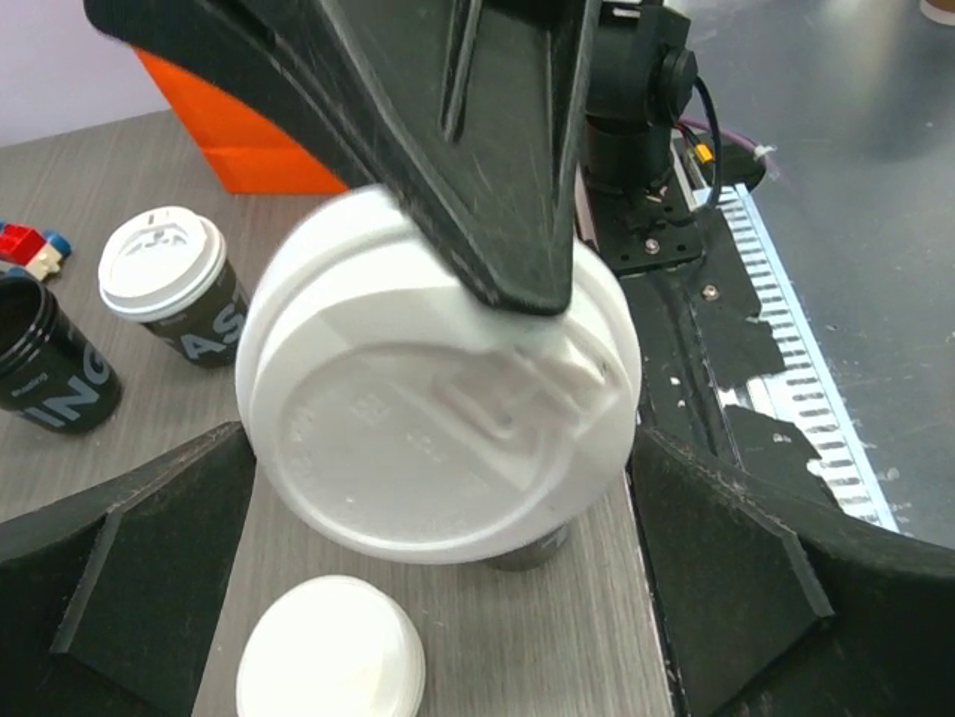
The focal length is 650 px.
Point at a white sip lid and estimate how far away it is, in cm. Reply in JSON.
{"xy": [437, 410], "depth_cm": 11.9}
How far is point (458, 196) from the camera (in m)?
0.10
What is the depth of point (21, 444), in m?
0.50
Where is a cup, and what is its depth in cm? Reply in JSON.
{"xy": [55, 392], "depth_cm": 44.5}
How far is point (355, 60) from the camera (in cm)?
11.0
